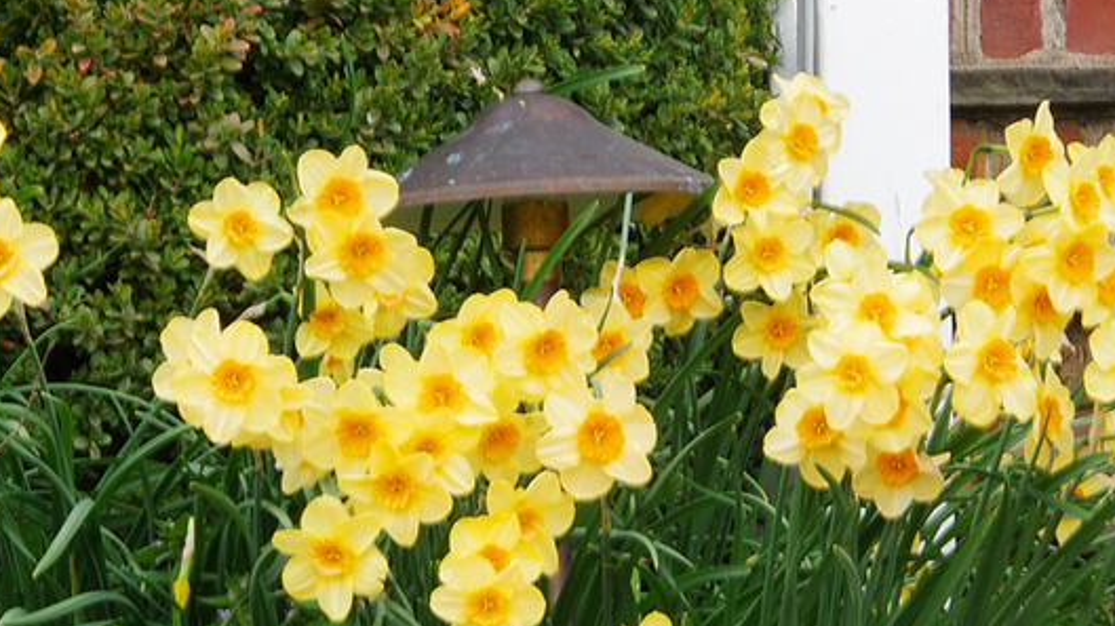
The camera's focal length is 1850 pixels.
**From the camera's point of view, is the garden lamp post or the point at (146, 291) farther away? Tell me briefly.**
The point at (146, 291).

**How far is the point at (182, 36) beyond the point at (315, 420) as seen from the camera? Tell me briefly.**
49.1 centimeters.

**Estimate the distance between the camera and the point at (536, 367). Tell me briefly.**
Somewhere near 82.9 centimeters.

